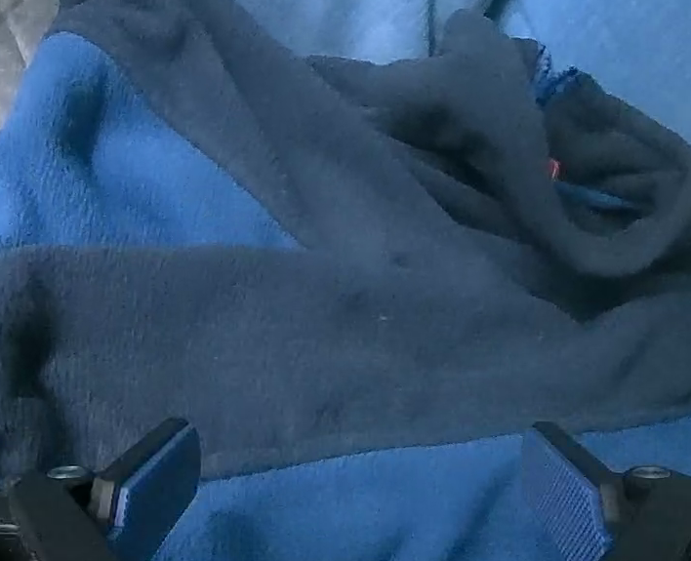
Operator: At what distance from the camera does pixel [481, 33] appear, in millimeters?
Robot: About 318 mm.
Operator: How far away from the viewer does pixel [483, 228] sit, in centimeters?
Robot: About 33.8 cm.
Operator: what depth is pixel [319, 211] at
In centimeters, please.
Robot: About 27.3 cm.
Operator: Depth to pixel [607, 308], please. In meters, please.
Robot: About 0.344 m.
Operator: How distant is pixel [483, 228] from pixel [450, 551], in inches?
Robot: About 6.9 in.
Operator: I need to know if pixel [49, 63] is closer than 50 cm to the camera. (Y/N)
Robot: Y.
